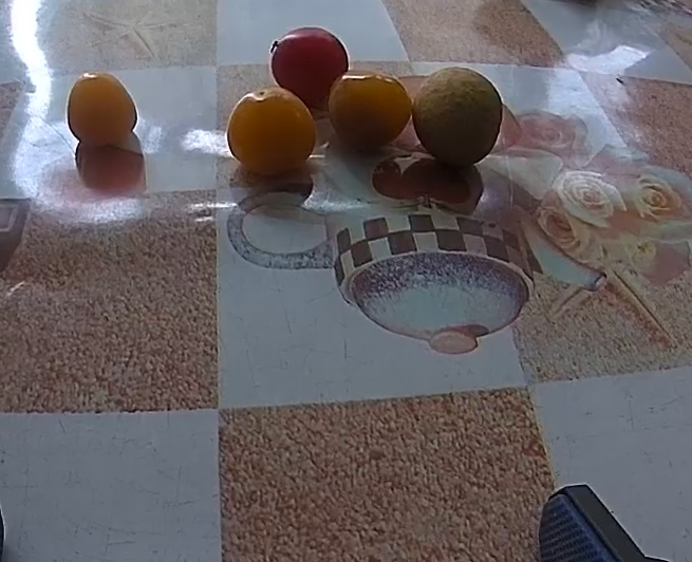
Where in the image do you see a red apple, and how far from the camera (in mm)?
(310, 60), 184 mm

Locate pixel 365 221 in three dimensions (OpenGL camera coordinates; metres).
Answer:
(0.005, 0.015, -0.164)

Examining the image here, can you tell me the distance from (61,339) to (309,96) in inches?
4.05

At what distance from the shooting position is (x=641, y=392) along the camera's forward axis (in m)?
0.139

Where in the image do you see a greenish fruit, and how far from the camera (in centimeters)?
(459,115), 16.8 centimeters

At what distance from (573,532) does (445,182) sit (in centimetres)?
10.4

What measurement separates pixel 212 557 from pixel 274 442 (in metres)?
0.026

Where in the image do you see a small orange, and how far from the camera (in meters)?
(100, 106), 0.165 meters

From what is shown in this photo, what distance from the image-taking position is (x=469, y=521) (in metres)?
0.116

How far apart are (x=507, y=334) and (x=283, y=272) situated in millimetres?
54

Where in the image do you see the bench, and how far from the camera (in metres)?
[370,489], 0.119 metres

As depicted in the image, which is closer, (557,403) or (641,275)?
(557,403)

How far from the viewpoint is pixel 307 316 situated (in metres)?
0.144

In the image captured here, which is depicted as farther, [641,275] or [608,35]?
[608,35]

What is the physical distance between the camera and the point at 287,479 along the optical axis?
118 millimetres

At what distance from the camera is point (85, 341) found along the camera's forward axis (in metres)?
0.133

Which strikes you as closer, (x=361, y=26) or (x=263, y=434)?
(x=263, y=434)

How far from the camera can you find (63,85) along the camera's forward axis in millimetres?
195

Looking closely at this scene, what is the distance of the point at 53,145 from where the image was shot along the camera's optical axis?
175 millimetres

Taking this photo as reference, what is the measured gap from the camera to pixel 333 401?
130mm

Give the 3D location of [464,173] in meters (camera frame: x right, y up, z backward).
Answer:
(0.034, 0.030, -0.181)
